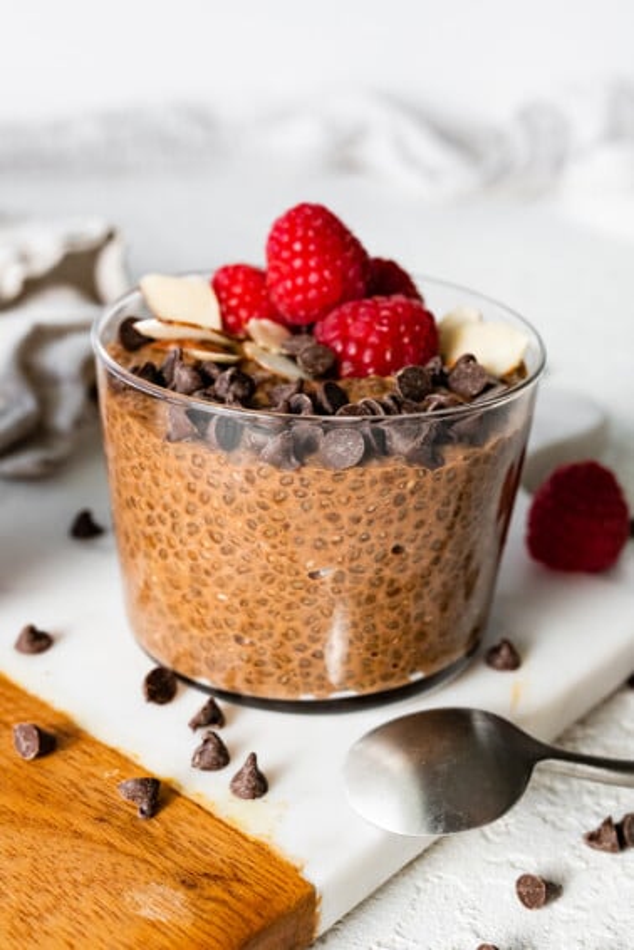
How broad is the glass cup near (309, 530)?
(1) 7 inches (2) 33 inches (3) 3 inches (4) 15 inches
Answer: 3
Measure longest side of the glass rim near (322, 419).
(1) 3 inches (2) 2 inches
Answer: 1
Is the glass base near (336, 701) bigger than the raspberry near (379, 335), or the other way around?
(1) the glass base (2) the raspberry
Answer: 1
